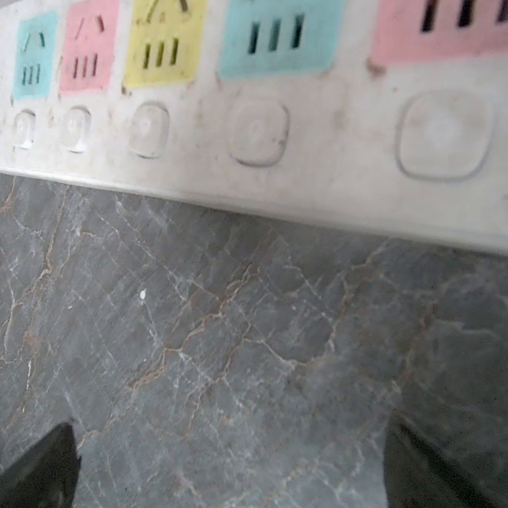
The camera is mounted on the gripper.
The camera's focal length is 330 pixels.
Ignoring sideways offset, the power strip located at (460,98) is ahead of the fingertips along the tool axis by 1.2cm.
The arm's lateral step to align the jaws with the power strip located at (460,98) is 4.6cm right.
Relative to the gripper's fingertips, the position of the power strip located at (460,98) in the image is higher.
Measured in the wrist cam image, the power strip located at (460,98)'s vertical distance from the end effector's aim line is 8.3cm up.
